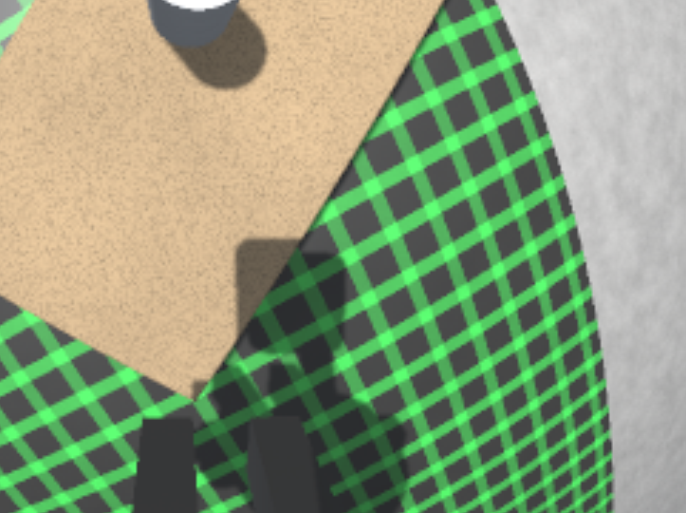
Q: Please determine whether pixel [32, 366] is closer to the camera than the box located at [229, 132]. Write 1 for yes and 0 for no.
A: 0
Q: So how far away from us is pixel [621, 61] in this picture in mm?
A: 1030
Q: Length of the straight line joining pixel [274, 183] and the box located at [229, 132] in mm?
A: 23
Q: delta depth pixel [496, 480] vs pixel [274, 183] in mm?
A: 137
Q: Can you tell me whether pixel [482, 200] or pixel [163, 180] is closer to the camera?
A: pixel [163, 180]
